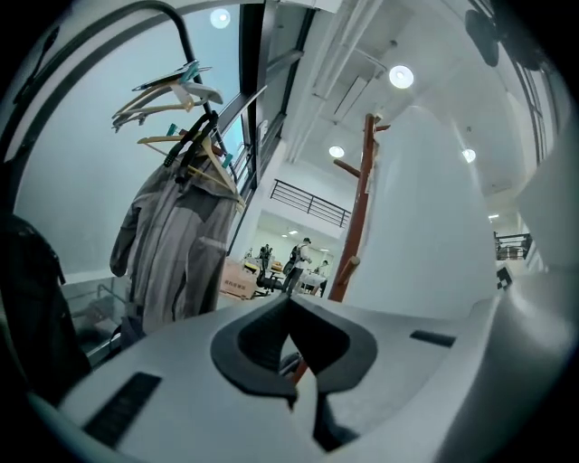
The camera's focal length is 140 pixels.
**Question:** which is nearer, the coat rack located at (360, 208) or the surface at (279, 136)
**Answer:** the coat rack located at (360, 208)

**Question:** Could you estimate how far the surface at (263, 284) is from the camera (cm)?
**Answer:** 266 centimeters

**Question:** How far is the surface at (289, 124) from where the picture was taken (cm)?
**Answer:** 322 centimeters

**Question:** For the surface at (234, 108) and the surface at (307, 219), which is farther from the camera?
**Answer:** the surface at (307, 219)

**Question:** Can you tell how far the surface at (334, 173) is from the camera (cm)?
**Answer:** 547 centimeters

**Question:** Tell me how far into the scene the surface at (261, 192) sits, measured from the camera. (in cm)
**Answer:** 370 centimeters

